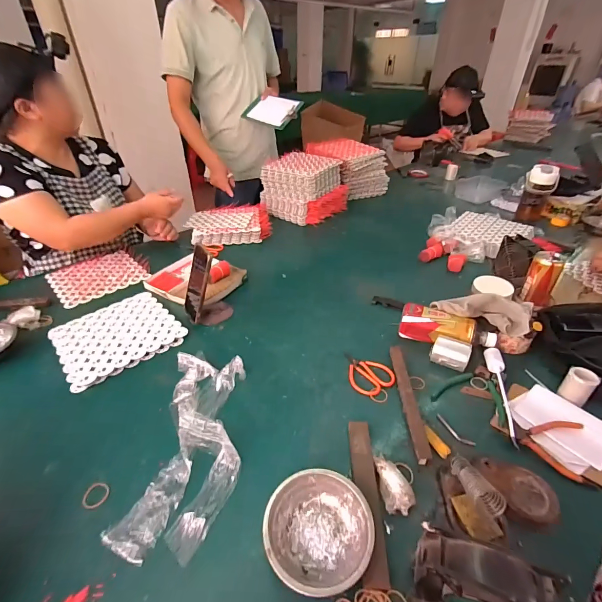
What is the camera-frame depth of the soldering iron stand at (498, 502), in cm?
43.4
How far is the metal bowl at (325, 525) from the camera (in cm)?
41.1
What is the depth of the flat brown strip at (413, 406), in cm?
58.7
